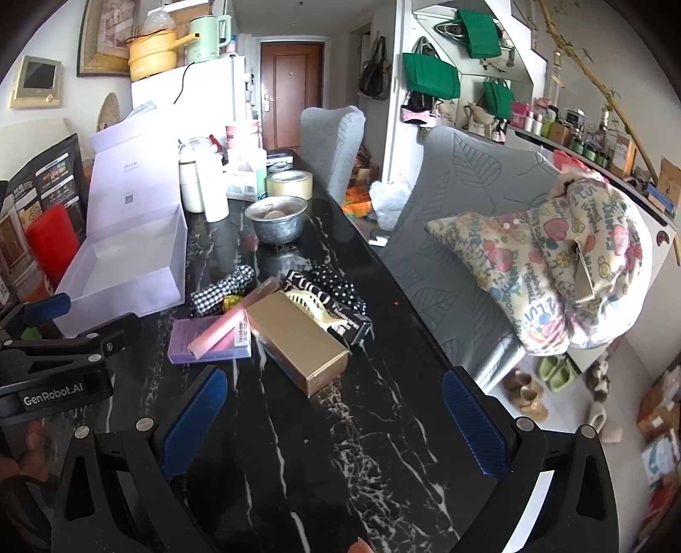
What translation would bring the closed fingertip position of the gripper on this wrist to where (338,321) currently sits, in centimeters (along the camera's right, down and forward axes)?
(0.2, -0.8, 11.7)

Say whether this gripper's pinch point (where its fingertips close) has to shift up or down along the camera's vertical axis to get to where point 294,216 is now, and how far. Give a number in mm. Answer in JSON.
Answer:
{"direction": "up", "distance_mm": 142}

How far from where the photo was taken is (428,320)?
1.501ft

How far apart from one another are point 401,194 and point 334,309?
1.926 metres

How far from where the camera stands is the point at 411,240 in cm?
53.1

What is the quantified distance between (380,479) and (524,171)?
490mm

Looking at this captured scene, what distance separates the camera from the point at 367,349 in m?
0.261

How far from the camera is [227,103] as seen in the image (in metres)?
0.810

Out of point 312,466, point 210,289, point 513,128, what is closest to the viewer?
point 312,466

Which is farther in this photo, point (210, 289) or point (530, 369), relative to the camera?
point (530, 369)

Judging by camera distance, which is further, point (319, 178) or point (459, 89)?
point (459, 89)

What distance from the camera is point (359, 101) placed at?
8.205 ft

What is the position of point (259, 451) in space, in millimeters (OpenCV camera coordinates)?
(-60, 130, 177)

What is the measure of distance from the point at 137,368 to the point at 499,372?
48.9 cm

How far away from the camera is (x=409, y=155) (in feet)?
6.080

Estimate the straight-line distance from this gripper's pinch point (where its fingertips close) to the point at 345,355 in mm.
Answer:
89

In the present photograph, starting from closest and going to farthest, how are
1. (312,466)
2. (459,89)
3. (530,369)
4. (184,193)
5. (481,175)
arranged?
(312,466) < (481,175) < (184,193) < (530,369) < (459,89)

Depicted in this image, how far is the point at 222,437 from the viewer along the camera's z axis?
0.182m

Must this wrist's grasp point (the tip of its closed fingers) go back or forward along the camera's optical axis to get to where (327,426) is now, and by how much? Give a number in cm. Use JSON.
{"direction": "forward", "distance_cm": 7.0}

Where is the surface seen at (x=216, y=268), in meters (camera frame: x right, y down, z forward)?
(-0.173, -0.033, 0.355)

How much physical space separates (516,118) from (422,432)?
174.5cm

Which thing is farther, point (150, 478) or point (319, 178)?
point (319, 178)

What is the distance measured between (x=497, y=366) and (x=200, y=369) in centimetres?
40.3

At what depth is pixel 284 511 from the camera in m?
0.140

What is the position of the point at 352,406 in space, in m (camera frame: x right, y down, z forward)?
(0.015, 0.101, 0.215)

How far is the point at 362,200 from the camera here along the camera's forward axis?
2000 millimetres

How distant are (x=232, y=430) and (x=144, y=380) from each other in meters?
0.117
